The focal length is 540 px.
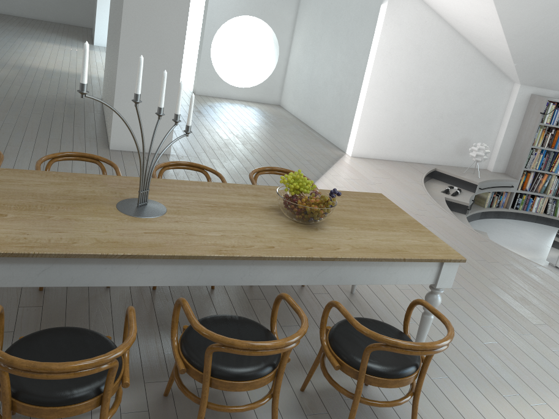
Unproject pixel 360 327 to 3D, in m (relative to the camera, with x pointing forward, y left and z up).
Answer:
(2.40, -0.36, -0.52)

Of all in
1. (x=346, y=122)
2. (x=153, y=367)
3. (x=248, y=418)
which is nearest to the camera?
(x=248, y=418)

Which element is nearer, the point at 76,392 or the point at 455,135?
the point at 76,392

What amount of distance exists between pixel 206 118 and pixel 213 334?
6.89m

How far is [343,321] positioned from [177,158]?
409 cm

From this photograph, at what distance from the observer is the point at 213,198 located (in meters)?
3.25

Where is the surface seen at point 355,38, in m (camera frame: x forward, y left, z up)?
(8.17, -1.16, 2.61)

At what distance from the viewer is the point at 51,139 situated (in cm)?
624

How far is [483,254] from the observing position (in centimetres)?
545

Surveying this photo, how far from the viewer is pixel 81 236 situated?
250 cm

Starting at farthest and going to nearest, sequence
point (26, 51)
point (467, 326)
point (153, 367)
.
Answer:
point (26, 51) > point (467, 326) > point (153, 367)

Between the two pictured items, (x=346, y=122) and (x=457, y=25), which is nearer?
(x=457, y=25)

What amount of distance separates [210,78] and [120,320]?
7738 mm

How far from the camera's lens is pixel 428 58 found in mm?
7910

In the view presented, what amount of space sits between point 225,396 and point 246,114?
23.5 ft

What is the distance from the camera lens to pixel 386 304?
413 cm

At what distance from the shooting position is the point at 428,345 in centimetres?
234

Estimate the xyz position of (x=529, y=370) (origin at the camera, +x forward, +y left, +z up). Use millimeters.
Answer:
(3652, -1668, -1073)

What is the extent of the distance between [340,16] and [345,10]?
0.17 m

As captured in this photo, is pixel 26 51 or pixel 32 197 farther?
pixel 26 51

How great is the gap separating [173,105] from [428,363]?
462 centimetres

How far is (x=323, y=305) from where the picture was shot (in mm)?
3936

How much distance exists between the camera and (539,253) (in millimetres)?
7799
